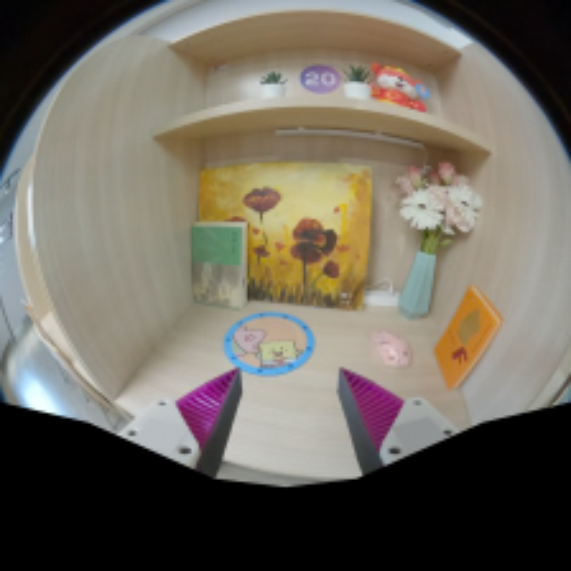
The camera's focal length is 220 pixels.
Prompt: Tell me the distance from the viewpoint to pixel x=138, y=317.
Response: Its depth is about 43.1 cm.

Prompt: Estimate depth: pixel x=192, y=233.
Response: It's about 60.6 cm away.

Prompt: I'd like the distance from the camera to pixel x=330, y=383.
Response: Somewhere near 40.9 cm.

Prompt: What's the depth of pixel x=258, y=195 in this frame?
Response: Maybe 57.4 cm.

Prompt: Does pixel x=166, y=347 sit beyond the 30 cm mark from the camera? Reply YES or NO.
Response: YES.

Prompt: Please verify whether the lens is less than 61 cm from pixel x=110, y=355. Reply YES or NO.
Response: YES.

